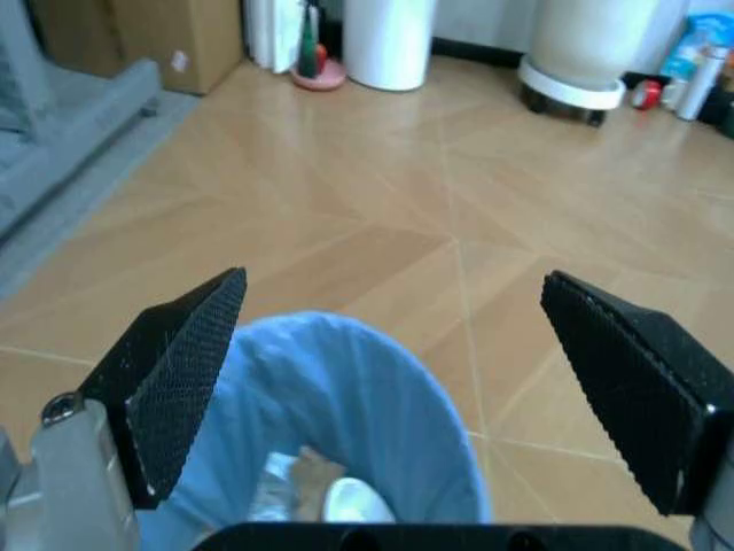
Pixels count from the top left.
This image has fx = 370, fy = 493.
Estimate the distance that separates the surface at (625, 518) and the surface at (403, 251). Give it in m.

0.509 metres.

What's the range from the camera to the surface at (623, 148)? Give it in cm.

134.6 centimetres.

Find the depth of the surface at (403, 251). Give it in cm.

82.7 centimetres.

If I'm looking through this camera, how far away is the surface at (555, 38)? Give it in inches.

53.5 inches.

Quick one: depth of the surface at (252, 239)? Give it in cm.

79.8 centimetres.

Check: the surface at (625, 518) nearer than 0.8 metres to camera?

Yes.

